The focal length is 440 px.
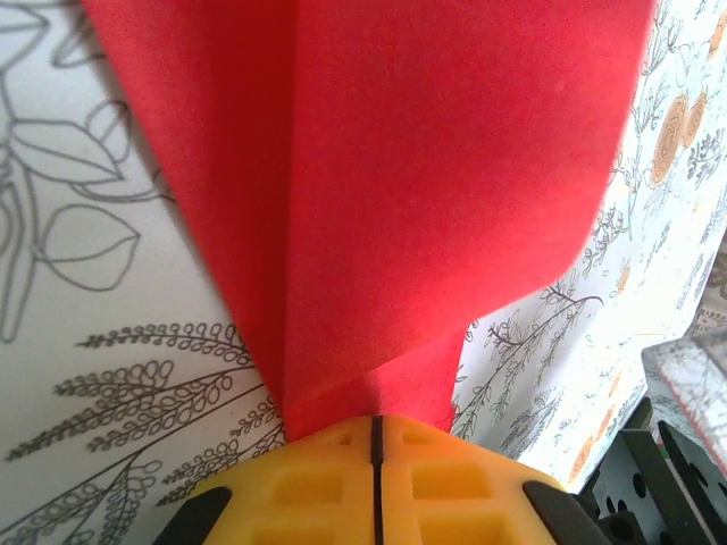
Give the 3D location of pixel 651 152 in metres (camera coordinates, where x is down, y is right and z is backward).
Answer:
(-0.051, 0.119, -0.184)

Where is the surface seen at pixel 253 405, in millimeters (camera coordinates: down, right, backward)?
(21, -18, -70)

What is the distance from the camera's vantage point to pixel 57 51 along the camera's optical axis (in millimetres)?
40

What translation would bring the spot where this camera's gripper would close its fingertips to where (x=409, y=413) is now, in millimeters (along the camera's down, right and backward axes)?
(-2, 8, -9)

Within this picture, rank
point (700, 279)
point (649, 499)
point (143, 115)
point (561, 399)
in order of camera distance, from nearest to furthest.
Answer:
1. point (143, 115)
2. point (649, 499)
3. point (561, 399)
4. point (700, 279)

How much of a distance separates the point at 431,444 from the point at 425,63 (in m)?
0.06

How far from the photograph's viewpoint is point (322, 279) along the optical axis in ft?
0.23

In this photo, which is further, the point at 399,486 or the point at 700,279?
the point at 700,279

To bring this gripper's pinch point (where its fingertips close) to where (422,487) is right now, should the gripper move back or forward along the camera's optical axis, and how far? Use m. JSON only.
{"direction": "back", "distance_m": 0.023}

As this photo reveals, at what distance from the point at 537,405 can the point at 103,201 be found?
0.18 metres

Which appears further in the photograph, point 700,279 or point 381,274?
point 700,279

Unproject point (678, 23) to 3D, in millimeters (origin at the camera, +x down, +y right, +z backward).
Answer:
(-90, 112, -157)

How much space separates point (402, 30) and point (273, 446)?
7.0cm

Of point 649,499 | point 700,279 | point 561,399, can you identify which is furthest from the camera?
point 700,279

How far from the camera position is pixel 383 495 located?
62mm

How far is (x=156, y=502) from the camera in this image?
0.204 ft

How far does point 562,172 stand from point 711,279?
559 millimetres

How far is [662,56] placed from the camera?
156 mm

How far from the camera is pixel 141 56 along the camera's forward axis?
0.142 ft

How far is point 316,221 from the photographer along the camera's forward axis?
6.6 centimetres

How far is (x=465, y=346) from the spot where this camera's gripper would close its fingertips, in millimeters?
36

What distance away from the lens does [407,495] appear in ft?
0.20

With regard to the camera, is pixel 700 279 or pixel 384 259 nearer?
pixel 384 259

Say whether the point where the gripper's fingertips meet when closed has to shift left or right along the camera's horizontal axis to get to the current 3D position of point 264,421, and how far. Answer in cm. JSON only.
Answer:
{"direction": "left", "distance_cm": 1.9}

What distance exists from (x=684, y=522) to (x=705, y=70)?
7.81 inches

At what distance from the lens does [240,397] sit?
0.07 meters

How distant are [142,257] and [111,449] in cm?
2.5
